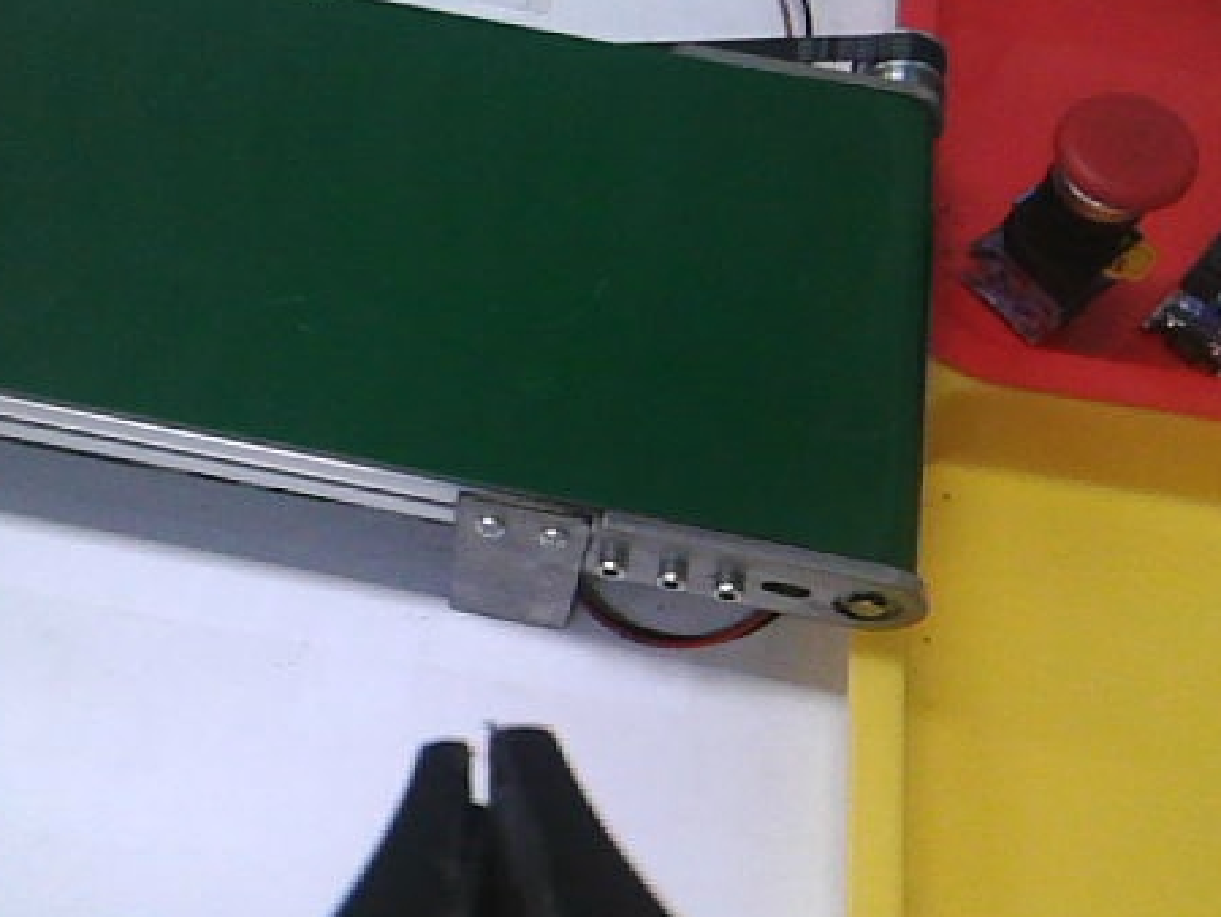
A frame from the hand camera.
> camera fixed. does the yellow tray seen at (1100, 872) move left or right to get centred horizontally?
left
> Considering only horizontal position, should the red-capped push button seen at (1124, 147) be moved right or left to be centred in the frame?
left
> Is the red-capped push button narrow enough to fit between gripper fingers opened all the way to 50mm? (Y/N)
Y
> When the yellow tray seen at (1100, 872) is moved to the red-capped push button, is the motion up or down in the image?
up
